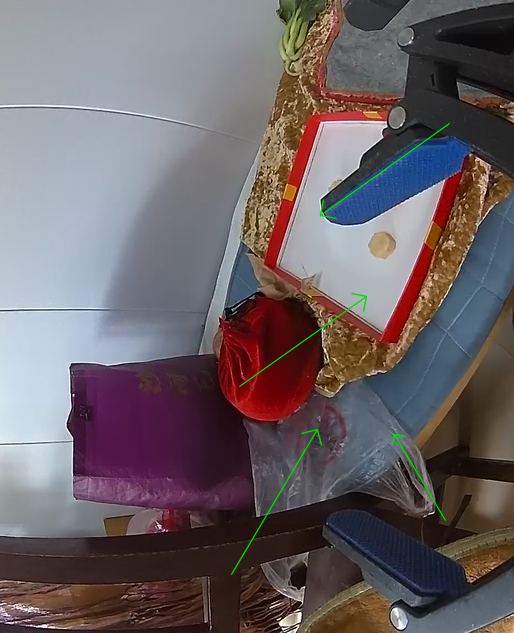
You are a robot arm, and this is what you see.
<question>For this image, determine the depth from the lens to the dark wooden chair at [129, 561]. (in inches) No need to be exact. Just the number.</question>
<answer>9</answer>
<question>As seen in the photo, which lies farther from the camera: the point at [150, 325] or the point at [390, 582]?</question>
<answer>point at [150, 325]</answer>
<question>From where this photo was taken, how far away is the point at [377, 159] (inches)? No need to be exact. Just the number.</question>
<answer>3</answer>
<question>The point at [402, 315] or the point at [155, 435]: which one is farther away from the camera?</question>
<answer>point at [155, 435]</answer>
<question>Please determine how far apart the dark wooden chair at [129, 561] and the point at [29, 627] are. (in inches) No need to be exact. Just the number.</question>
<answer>7</answer>
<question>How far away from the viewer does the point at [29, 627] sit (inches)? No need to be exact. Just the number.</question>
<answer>7</answer>
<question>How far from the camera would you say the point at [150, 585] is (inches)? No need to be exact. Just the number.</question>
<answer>12</answer>
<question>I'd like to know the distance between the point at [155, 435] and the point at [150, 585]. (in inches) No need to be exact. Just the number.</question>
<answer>8</answer>
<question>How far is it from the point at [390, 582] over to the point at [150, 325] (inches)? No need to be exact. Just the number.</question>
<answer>28</answer>
